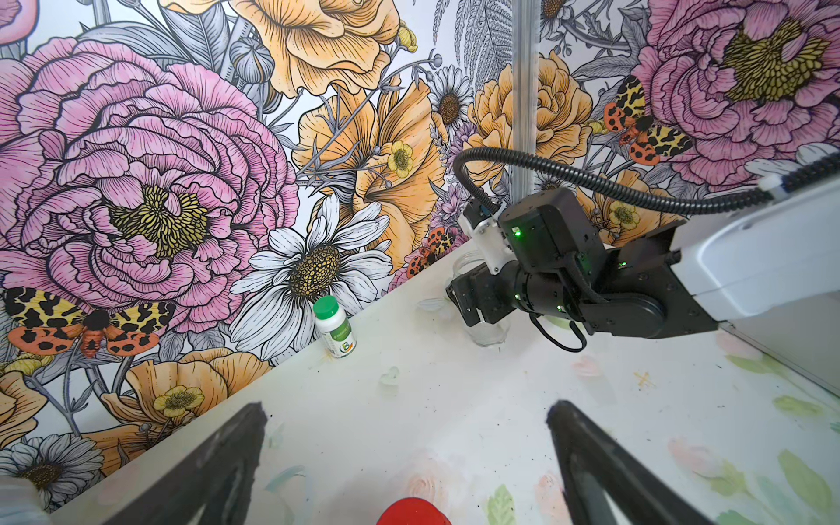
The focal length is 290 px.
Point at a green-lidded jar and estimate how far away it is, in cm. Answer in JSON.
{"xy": [330, 318], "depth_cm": 48.6}
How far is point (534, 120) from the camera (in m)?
0.691
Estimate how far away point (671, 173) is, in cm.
53.2
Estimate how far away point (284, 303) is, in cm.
52.4
